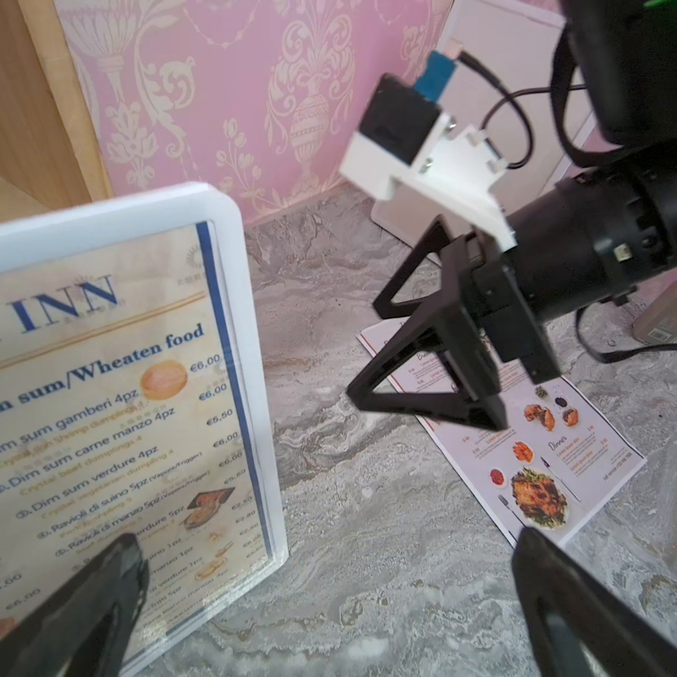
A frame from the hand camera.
Query: Relative to the gripper's current aim, how far over and up or down is the white narrow rack seen at (240,293)?
Options: 0.037 m to the right, 0.030 m down | 0.037 m to the left, 0.030 m down | 0.037 m to the right, 0.030 m up | 0.037 m to the left, 0.030 m up
Result: 0.037 m to the left, 0.030 m up
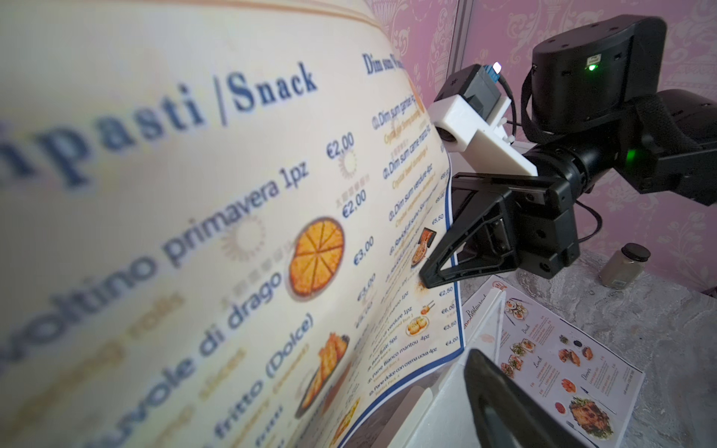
Query: Relative to the gripper's current aim, how far over and up or down is the rack seen at (435,411)?
Options: 0.066 m to the left, 0.139 m down | 0.066 m to the right, 0.139 m up | 0.066 m to the left, 0.139 m up | 0.066 m to the right, 0.139 m down
Result: 0.066 m to the right, 0.139 m down
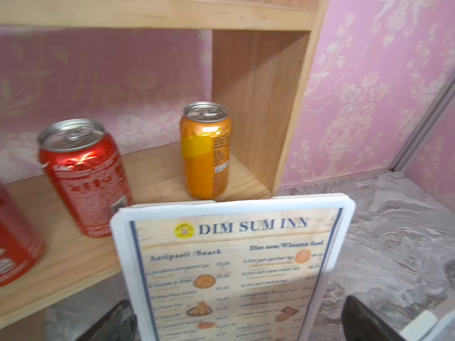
Query: Relative to the gripper's current aim, how far over and up or down is the orange can?
Options: 0.038 m to the right, 0.013 m up | 0.038 m to the left, 0.013 m up
Result: 0.038 m to the left, 0.013 m up
